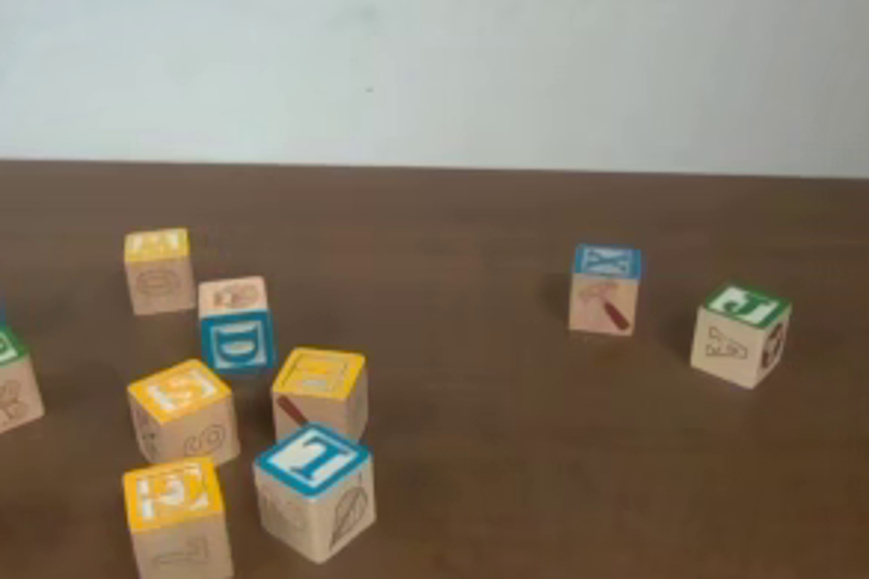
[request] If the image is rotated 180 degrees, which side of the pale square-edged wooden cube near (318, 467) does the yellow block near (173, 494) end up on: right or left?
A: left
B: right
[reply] B
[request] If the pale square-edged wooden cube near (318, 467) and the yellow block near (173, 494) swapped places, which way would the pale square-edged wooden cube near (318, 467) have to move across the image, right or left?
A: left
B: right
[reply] A
